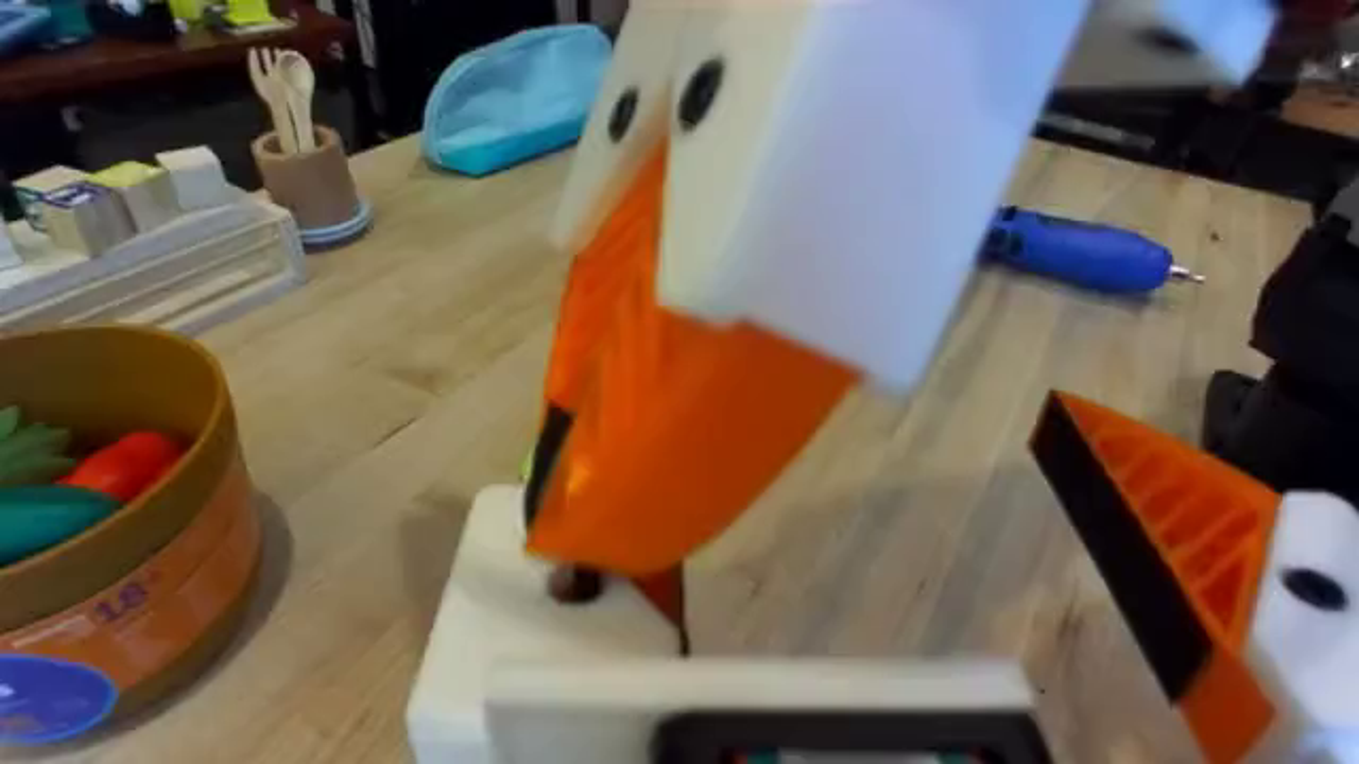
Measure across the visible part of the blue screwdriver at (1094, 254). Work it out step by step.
True span ≈ 4.6 cm
Edges: (1087, 288), (1101, 226)
Span in the image = √((1101 − 1087)² + (288 − 226)²) = 64 px
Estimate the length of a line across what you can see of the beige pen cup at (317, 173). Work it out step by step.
True span ≈ 5.6 cm
Edges: (268, 189), (347, 164)
Span in the image = √((347 − 268)² + (189 − 164)²) = 83 px
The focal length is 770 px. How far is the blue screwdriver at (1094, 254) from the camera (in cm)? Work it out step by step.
Depth = focal length × true span / span in the image = 770 × 4.6 / 64 = 55.3 cm
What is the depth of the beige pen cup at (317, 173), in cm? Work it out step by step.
Depth = focal length × true span / span in the image = 770 × 5.6 / 83 = 52.0 cm
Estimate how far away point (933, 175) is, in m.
0.10
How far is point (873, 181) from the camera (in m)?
0.09
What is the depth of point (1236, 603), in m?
0.09
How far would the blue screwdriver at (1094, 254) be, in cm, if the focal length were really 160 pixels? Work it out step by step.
Depth = focal length × true span / span in the image = 160 × 4.6 / 64 = 11.5 cm
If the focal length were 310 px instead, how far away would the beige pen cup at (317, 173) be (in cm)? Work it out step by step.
Depth = focal length × true span / span in the image = 310 × 5.6 / 83 = 20.9 cm
